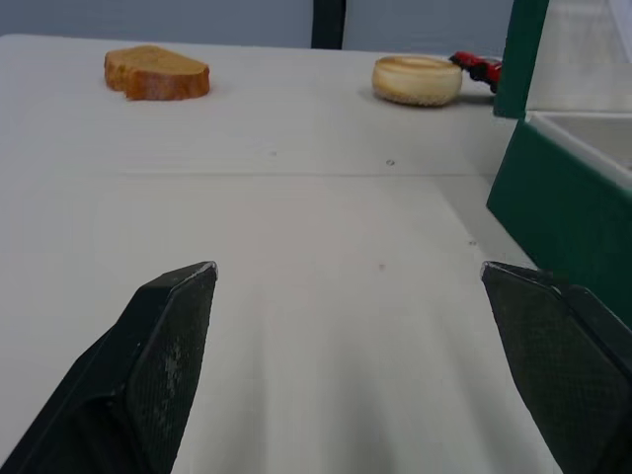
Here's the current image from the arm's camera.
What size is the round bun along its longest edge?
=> 9.0 cm
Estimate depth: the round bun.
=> 37.8 cm
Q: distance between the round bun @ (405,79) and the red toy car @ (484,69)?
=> 8.8 cm
